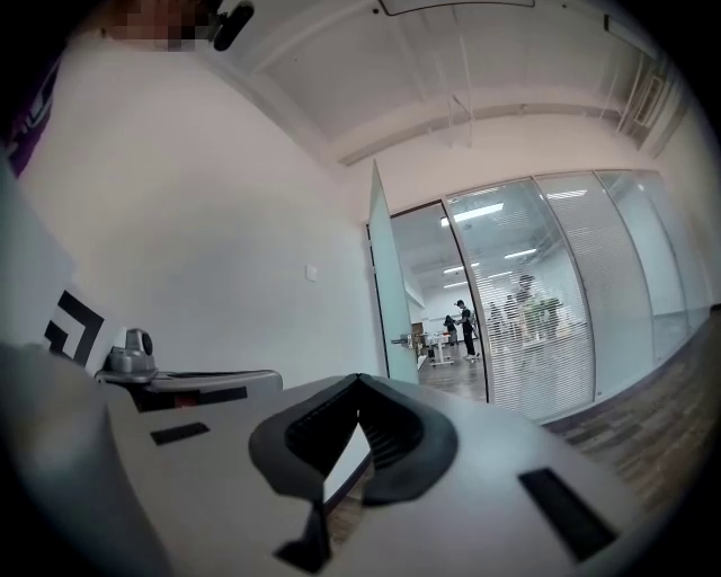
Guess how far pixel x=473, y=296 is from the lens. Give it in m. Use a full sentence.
The camera is separated from pixel x=473, y=296 by 1.290 meters.
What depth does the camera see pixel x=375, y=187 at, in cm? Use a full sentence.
Along the camera's viewing axis, pixel x=375, y=187 is 116.8 centimeters out.
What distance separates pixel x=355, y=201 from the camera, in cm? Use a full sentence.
Along the camera's viewing axis, pixel x=355, y=201 is 196.5 centimeters out.
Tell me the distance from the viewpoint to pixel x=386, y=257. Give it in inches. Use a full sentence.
Pixel x=386, y=257 has a depth from the camera of 44.2 inches.
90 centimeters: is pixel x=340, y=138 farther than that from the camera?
yep
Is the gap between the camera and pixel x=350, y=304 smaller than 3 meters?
yep
